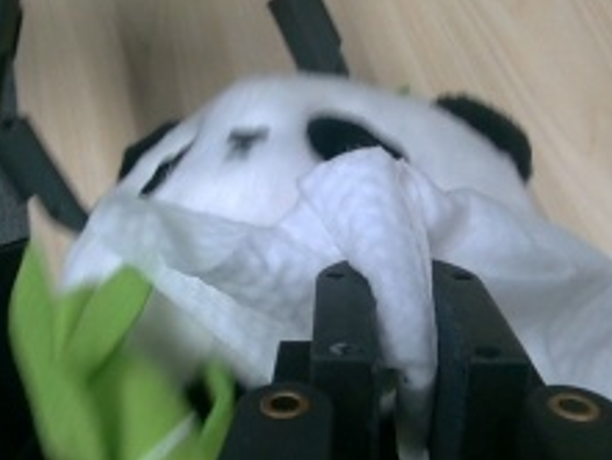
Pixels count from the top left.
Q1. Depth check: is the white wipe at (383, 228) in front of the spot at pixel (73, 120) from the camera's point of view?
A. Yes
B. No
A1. A

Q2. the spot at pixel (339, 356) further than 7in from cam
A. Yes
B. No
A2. B

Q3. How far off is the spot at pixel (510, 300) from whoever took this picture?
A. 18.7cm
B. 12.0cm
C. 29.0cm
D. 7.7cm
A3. B

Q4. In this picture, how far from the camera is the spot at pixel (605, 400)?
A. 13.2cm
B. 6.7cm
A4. B

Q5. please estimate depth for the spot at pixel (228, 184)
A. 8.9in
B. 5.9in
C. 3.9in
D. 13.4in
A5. B

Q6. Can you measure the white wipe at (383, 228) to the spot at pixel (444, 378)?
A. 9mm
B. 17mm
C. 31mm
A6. C

